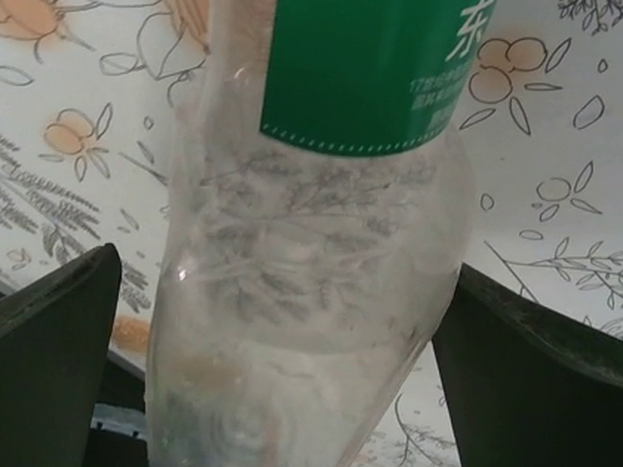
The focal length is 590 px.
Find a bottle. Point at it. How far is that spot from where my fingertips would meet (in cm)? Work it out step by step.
Where the fingertips would meet: pixel (268, 261), depth ~ 14.9 cm
Bottle: pixel (307, 313), depth ~ 11.5 cm
Ahead = object depth - fingertip depth = 11.5 - 14.9 = -3.4 cm
Right of the fingertips ~ 0.8 cm
Down from the fingertips ~ 0.6 cm
Straight-line distance = sqrt(ahead**2 + right**2 + down**2) = sqrt((-3.4)**2 + 0.8**2 + 0.6**2) = 3.5 cm
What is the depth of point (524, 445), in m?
0.088
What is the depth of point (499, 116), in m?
0.130
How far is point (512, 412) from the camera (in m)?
0.092
